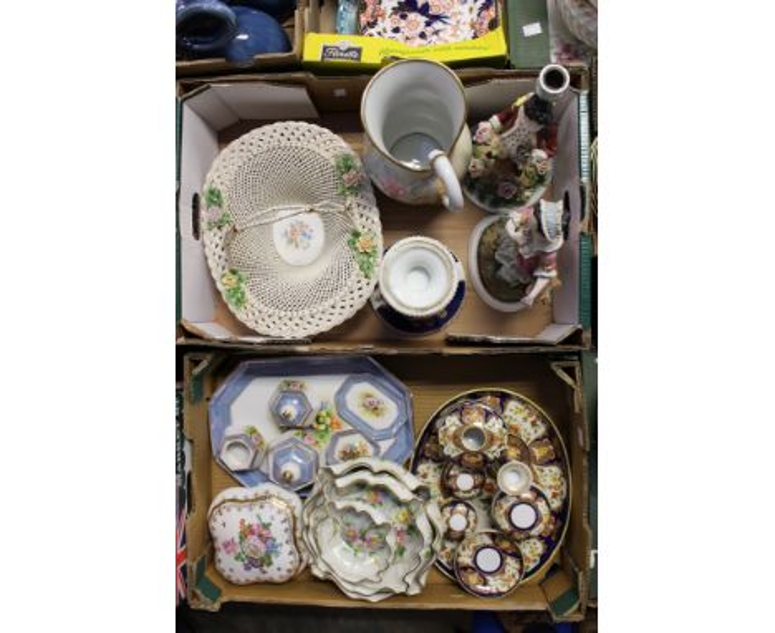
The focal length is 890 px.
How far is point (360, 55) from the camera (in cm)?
114.4
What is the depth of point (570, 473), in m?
1.189
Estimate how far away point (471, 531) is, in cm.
118.4
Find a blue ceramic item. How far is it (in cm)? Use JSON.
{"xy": [303, 372], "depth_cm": 124.2}
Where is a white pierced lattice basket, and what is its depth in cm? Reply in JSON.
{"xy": [292, 219], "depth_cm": 124.3}
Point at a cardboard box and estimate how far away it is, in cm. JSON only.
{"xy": [399, 219], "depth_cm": 125.6}
